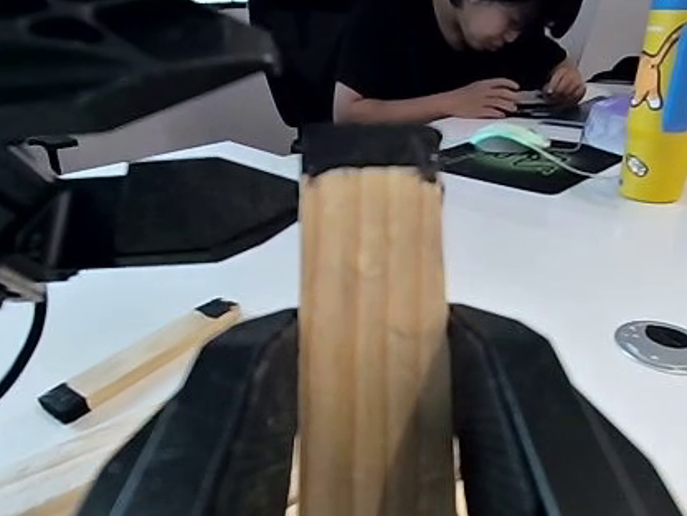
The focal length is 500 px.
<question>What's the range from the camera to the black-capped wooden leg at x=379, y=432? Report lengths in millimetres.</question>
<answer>around 82 millimetres</answer>
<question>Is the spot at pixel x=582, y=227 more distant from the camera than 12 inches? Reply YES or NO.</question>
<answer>YES</answer>
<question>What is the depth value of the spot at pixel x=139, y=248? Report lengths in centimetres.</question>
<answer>around 12 centimetres</answer>
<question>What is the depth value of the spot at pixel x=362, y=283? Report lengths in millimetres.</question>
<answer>around 90 millimetres</answer>
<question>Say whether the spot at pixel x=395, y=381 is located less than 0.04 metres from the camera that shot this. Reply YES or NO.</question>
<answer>NO</answer>
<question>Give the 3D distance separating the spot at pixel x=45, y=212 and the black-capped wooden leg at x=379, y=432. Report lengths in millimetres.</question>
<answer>around 100 millimetres</answer>
